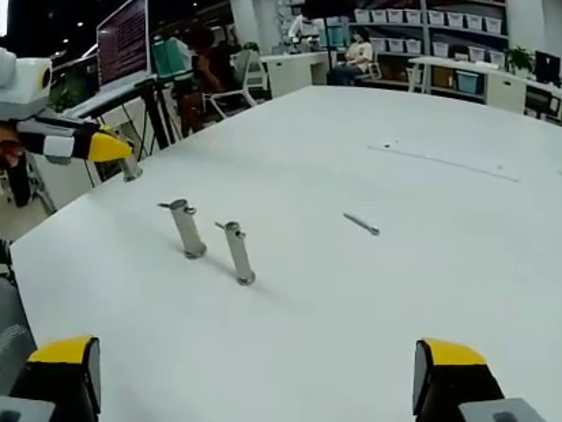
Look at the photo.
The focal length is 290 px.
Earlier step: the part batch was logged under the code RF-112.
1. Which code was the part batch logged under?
The part batch was logged under the code RF-112.
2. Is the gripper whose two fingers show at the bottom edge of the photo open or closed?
The gripper is open, with its two fingers spread apart.
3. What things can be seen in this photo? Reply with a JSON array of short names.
["white table", "metal pins", "gripper fingers", "robot arm", "monitor", "office chairs", "people", "shelves with bins", "plants"]
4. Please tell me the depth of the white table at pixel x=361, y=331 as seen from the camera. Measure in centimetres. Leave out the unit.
20.8
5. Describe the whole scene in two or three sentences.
A big white work surface fills most of the view, with two metal pins standing on it and a thin metal piece lying to their right. Black and yellow gripper fingers show at the bottom, and another robot arm reaches in from the left. Behind the table is a room with people seated, a screen, desks and shelves of storage bins.
